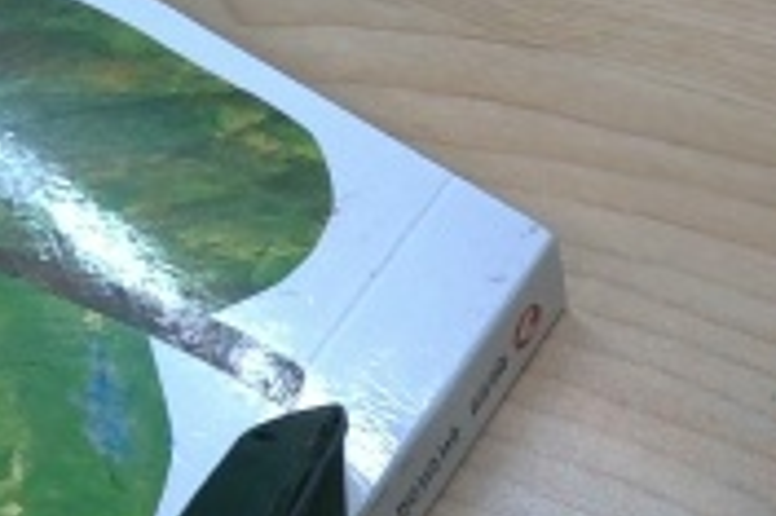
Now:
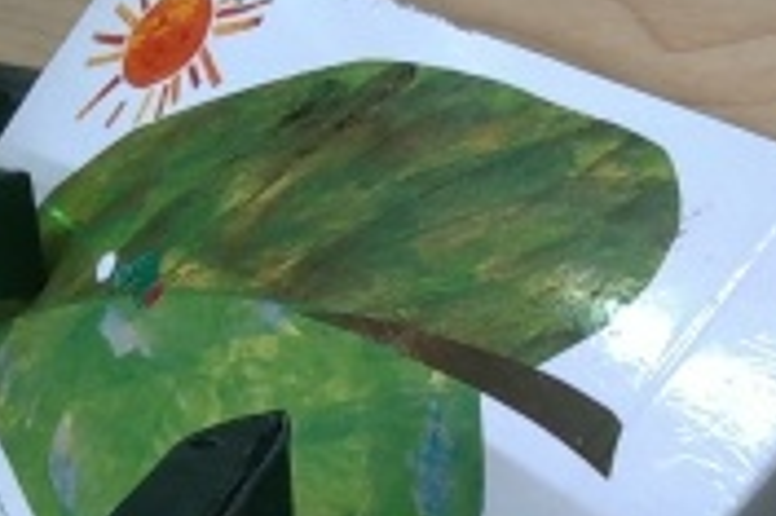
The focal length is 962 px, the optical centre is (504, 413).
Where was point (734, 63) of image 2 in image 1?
[297, 44]
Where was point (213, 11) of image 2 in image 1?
out of view
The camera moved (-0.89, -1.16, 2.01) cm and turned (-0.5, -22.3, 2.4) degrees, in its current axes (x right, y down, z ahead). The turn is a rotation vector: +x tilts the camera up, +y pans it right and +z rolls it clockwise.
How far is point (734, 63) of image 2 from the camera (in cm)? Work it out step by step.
Same point in image 1: (297, 44)
Lens distortion: small
Without the rotation = (297, 44) rotated by (0.5, 22.3, -2.4) degrees = (661, 39)
Parallax in x = 661 - 734 = -73 px
Pixels from centre = 661 - 504 = 157 px
Depth = (focal length · move right - pixels from centre · move ahead) / parallax = (962 · (-0.89) - 157 · 2.01) / (-73) = (-856.18 - 315.57) / (-73) = -1171.75 / (-73) = 16.1 cm
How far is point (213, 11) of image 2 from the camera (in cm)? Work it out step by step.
Same point in image 1: out of view, so can't triangulate
Estimated depth ≈ 17.9 cm
